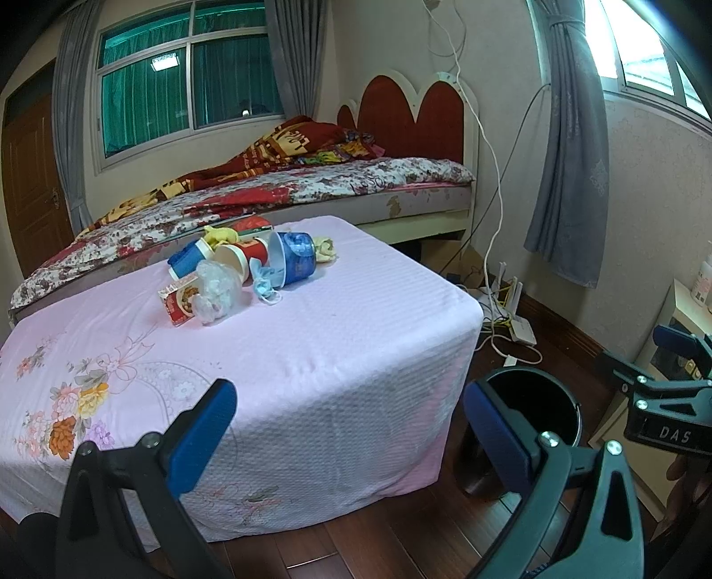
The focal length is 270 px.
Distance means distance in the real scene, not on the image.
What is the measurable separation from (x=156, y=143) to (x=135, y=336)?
204.8cm

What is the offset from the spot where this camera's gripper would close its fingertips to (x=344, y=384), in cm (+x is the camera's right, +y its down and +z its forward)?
(-0.3, 4.4, 12.9)

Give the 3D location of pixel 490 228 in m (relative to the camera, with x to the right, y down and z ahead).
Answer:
(0.639, -0.335, 1.064)

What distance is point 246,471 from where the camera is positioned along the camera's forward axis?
26.1cm

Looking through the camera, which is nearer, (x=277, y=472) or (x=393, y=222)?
(x=277, y=472)

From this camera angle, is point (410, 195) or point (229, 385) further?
point (410, 195)

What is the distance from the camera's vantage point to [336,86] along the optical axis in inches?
69.50

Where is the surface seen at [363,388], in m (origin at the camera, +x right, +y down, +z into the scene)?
(0.017, 0.087, 0.270)

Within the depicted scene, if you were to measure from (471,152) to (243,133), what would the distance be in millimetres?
1688

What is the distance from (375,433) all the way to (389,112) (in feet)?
5.402

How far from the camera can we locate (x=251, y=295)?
0.395 metres

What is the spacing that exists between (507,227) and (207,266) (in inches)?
44.18

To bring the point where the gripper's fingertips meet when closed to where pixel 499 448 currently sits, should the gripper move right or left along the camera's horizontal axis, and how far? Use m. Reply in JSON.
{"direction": "right", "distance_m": 0.053}

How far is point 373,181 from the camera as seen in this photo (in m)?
0.843

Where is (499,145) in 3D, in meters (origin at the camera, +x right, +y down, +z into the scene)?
(0.628, -0.653, 0.860)

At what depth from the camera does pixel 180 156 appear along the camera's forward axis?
1564 mm

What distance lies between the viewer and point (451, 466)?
535 millimetres

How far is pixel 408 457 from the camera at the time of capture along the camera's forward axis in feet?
1.346

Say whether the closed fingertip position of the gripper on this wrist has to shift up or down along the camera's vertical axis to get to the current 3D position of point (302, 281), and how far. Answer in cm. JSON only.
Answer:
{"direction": "up", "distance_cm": 6.9}

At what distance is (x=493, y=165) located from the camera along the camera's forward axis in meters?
0.927

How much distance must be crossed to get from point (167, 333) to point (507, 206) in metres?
1.201

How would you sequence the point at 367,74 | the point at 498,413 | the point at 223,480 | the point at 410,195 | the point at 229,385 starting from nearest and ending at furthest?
the point at 498,413
the point at 229,385
the point at 223,480
the point at 410,195
the point at 367,74

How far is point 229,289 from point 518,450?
1.164 feet

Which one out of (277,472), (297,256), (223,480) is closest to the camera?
(223,480)

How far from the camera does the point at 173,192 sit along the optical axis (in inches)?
46.15

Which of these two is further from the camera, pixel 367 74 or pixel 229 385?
pixel 367 74

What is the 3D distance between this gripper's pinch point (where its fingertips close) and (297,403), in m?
0.136
